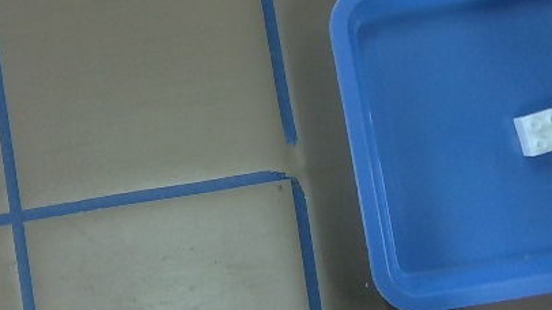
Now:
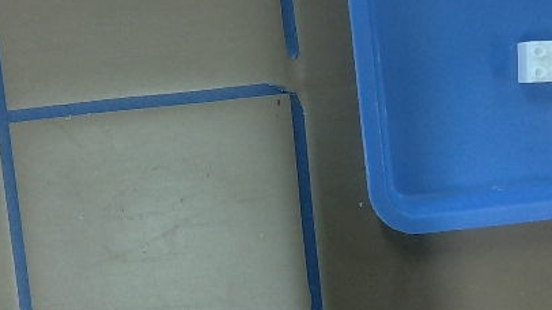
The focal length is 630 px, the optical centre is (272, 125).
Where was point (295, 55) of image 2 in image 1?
[294, 141]
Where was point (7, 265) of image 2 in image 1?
out of view
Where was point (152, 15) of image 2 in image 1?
[155, 112]
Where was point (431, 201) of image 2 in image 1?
[436, 278]
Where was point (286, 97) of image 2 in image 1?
[287, 182]
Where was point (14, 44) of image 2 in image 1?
[27, 146]
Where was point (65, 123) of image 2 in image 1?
[77, 218]
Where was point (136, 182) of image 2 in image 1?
[146, 273]
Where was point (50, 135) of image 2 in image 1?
[63, 231]
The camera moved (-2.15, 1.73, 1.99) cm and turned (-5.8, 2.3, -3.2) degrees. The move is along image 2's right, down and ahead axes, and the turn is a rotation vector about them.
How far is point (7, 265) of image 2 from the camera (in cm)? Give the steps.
Match in image 1: out of view, so can't triangulate
Depth by eye ≈ 52.0 cm
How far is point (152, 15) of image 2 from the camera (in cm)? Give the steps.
Match in image 1: (155, 112)
Lens distortion: small
With the camera's turn undone = (155, 112) rotated by (5.8, -2.3, 3.2) degrees = (130, 40)
Disparity in y = 40 - 15 = 25 px
Pixels from centre = 40 - 125 = -85 px
Depth = (focal length × move down - pixels from centre × move ahead) / disparity = (630 × 1.73 - (-85) × 1.99) / 25 = (1089.9 - (-169.15)) / 25 = 1259.05 / 25 = 50.4 cm
